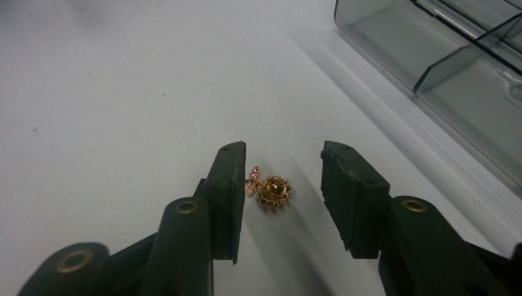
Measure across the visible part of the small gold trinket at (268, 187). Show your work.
Physical span ≈ 1.3 cm
Edges: (261, 204), (273, 177)
Span in pixels = √((273 − 261)² + (204 − 177)²) = 30 px
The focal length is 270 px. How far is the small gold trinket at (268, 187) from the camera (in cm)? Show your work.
Depth = focal length × physical span ÷ span in pixels = 270 × 1.3 ÷ 30 = 11.7 cm
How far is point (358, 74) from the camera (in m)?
0.146
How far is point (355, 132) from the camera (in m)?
0.130
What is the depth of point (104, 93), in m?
0.150
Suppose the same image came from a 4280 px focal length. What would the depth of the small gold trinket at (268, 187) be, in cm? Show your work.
Depth = focal length × physical span ÷ span in pixels = 4280 × 1.3 ÷ 30 = 185.5 cm
